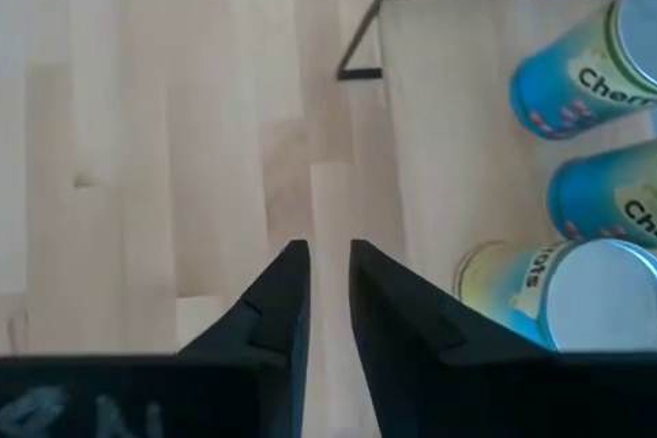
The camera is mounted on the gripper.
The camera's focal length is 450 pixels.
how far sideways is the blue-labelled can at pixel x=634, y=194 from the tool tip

From here, 18.2 cm to the right.

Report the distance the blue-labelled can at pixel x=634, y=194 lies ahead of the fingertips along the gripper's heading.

Around 13.0 cm forward.

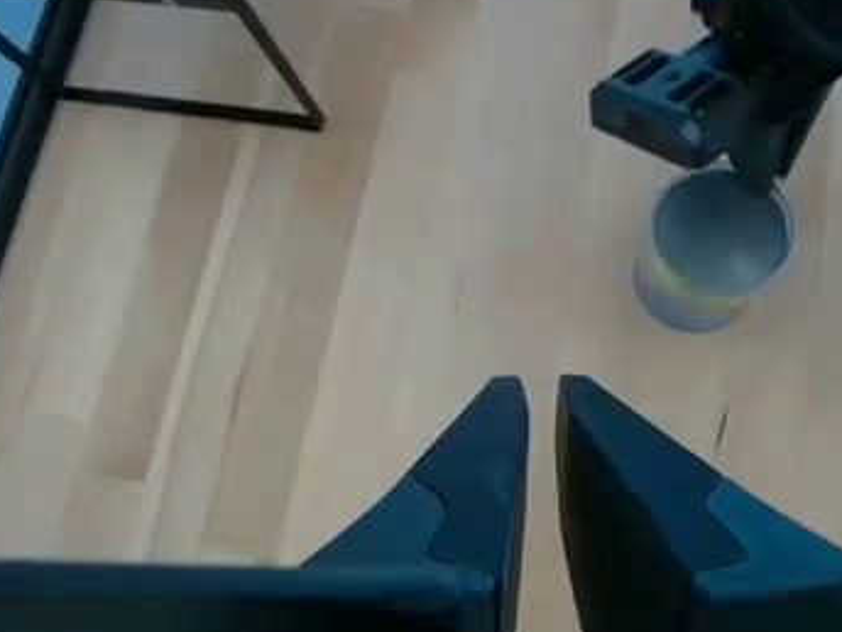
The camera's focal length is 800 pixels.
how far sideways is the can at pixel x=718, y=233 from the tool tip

From here, 11.3 cm to the right.

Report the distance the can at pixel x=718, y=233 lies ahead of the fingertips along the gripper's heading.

Around 27.1 cm forward.

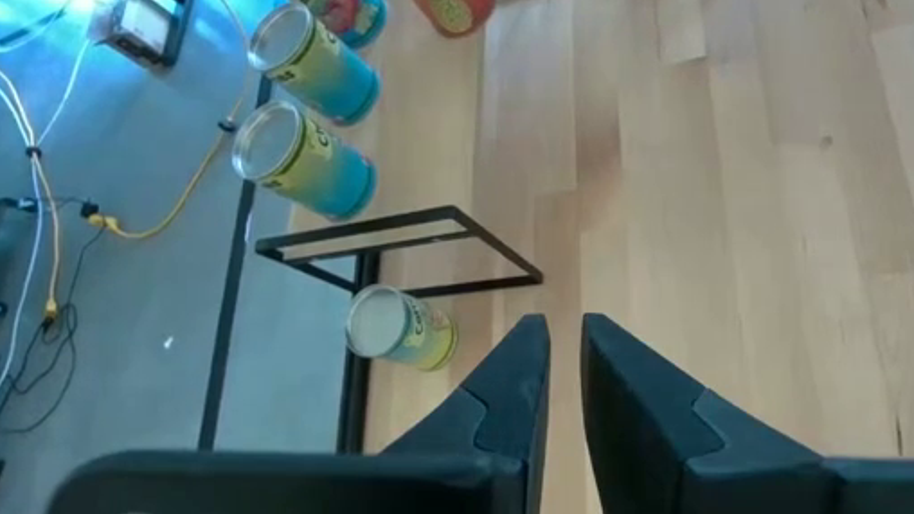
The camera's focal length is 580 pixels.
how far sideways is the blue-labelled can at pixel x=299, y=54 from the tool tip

From here, 18.3 cm to the left.

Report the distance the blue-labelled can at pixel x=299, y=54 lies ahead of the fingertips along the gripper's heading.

Around 40.6 cm forward.

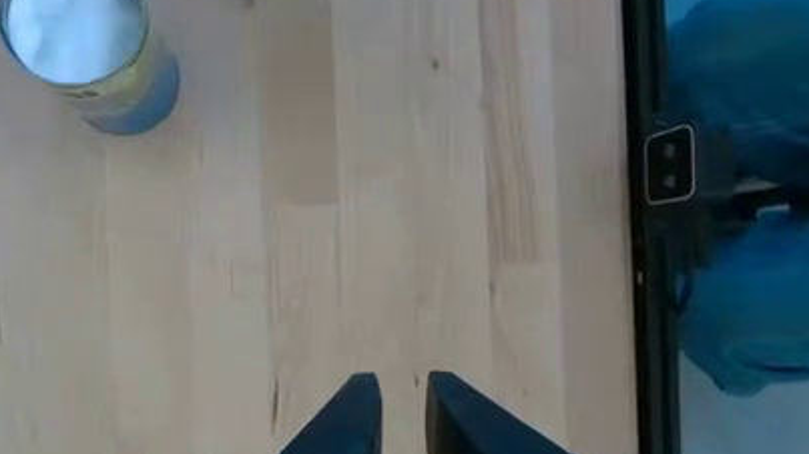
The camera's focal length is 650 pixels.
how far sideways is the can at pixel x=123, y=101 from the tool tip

From here, 12.0 cm to the left.

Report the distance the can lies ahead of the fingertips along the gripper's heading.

Around 24.8 cm forward.

